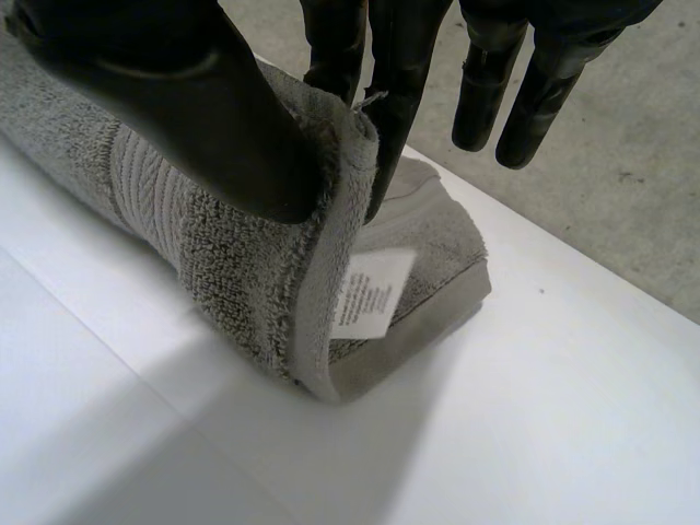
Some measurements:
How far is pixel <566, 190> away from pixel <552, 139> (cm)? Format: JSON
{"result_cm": 6.8}

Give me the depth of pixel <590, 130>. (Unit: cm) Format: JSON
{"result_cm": 52.6}

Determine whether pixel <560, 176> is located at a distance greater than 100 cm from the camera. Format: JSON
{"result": false}

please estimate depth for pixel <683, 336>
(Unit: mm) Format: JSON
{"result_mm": 449}

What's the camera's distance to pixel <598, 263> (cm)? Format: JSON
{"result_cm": 56.2}

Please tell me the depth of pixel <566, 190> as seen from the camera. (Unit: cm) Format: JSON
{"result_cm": 55.7}

